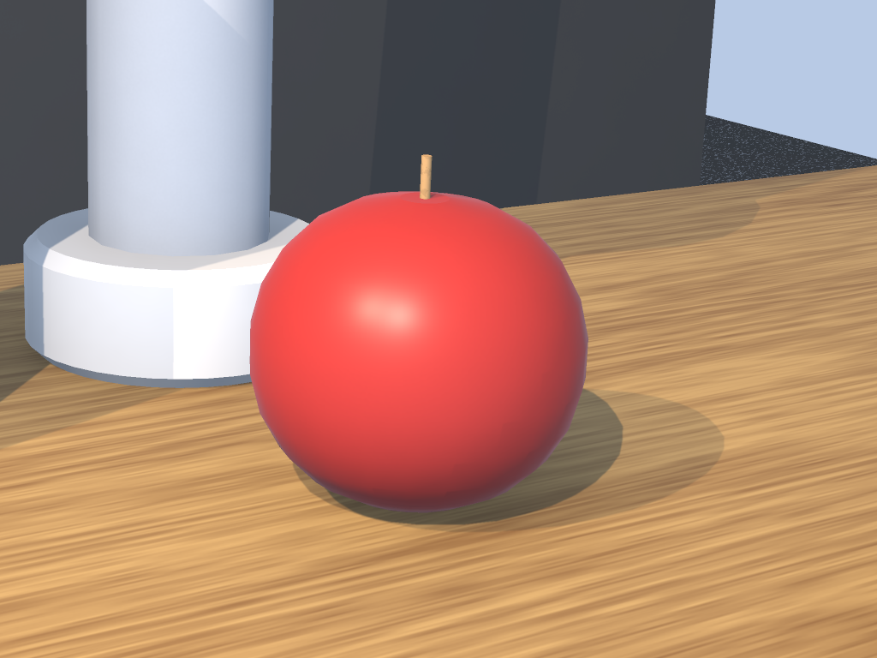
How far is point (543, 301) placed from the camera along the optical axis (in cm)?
43.3

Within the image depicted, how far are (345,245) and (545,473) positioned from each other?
94 millimetres

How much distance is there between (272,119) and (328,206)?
56 millimetres

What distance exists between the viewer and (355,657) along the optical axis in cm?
38.4

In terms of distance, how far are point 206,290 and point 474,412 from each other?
133 mm

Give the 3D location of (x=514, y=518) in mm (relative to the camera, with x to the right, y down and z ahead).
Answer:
(18, 46, 459)

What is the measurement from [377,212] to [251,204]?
121 millimetres

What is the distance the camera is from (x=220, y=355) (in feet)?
1.764

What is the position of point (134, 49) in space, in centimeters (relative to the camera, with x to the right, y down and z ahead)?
(-8.5, -7.9, 53.0)

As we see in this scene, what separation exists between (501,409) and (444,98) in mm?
543

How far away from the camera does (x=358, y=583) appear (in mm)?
419

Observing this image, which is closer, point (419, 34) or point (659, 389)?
point (659, 389)

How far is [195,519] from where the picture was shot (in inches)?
17.69

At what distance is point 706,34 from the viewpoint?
1040mm

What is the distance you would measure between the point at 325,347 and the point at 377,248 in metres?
0.025

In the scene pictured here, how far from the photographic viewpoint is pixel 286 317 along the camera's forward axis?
1.420 feet

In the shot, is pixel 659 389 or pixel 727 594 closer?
pixel 727 594

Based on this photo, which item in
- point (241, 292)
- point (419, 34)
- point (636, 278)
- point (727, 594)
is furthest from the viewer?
point (419, 34)

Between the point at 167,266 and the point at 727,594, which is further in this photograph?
the point at 167,266

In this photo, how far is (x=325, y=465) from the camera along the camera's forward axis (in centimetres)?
43.7

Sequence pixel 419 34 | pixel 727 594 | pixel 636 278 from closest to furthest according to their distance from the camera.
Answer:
pixel 727 594 < pixel 636 278 < pixel 419 34

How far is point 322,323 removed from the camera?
425mm

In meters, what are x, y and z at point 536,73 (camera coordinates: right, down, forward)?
(0.051, -0.133, 0.980)
